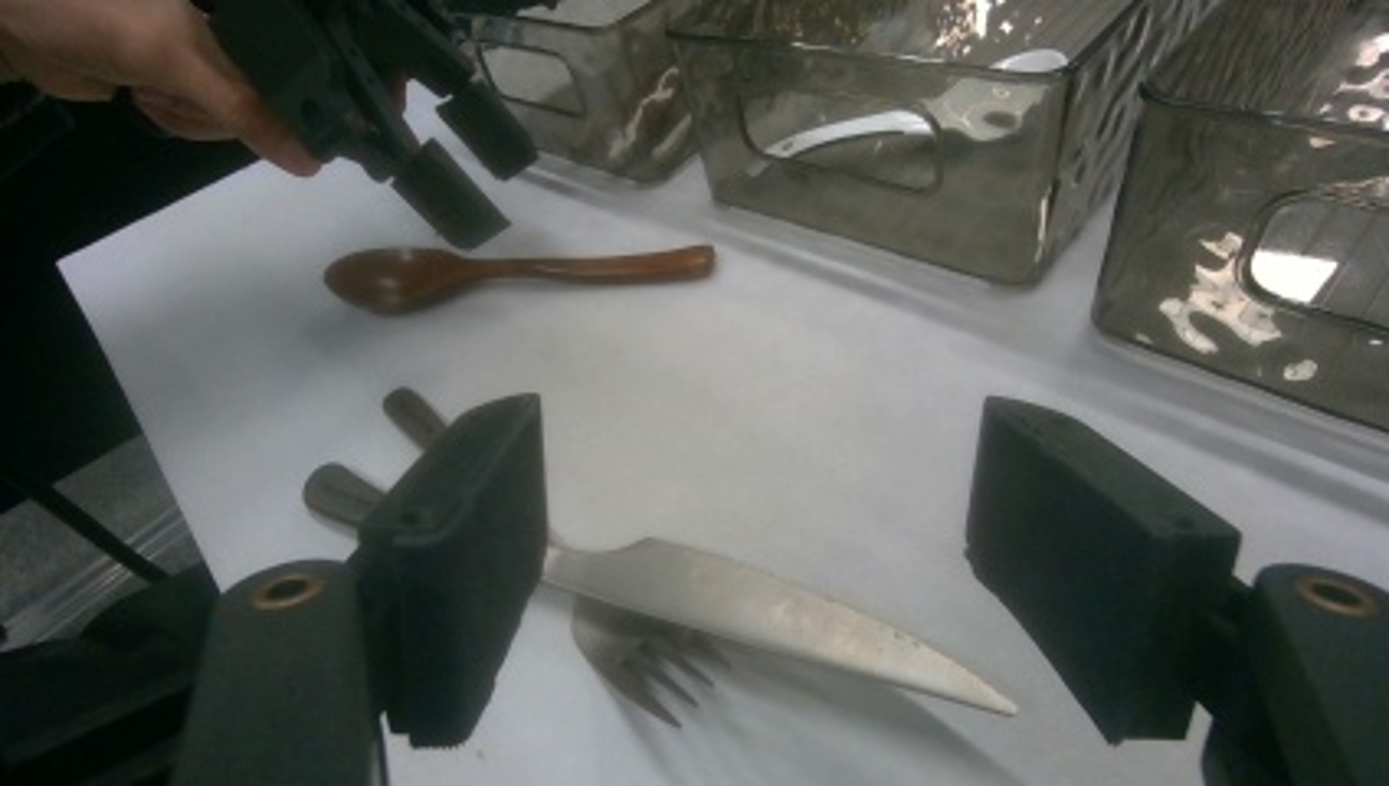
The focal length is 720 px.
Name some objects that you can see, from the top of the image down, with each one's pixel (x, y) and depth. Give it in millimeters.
- clear gray plastic basket: [594, 83]; 320 mm
- clear gray plastic basket: [974, 139]; 213 mm
- clear gray plastic basket: [1249, 243]; 171 mm
- silver knife: [712, 594]; 176 mm
- silver fork: [640, 656]; 183 mm

